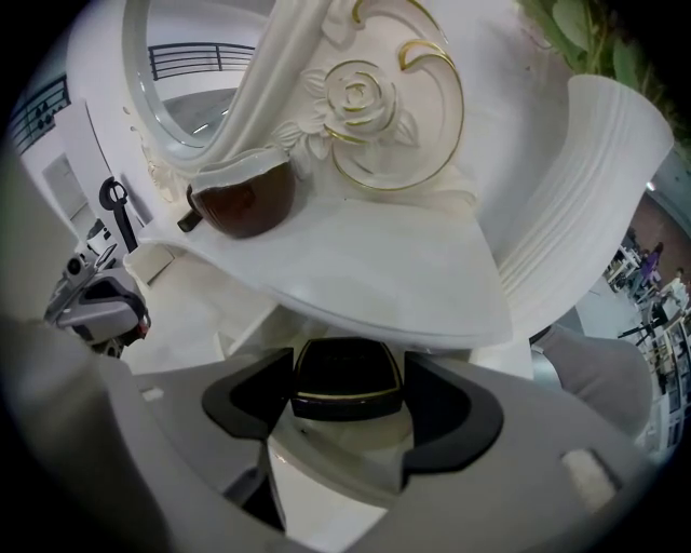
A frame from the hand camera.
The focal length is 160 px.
Q: Is the point at (239,290) nearer the camera than the point at (221,227), or is it the reverse?
A) the point at (239,290)
B) the point at (221,227)
A: B
Q: Estimate the camera's range to the point at (479,360).
A) 13.7 cm
B) 2.7 cm
C) 4.6 cm
D) 8.0 cm
A: D
Q: Range to the point at (207,345)?
A) 16.2 cm
B) 7.4 cm
C) 3.4 cm
D) 1.5 cm
A: A
Q: Please report the distance between the lens and the point at (294,229).
A) 25.5 cm
B) 14.7 cm
C) 8.5 cm
D) 4.9 cm
A: B
Q: Checking: how far is the point at (207,345) from the point at (239,290)?
A) 16.6 cm
B) 9.0 cm
C) 4.9 cm
D) 30.4 cm
A: B
Q: Tell me the distance between the point at (221,227) and the point at (294,229).
A) 3.2 cm
B) 4.7 cm
C) 10.3 cm
D) 7.0 cm
A: D
Q: How far would I have to move to get from the point at (479,360) to the point at (488,257) in a straight line?
A) 4.3 cm
B) 8.2 cm
A: B
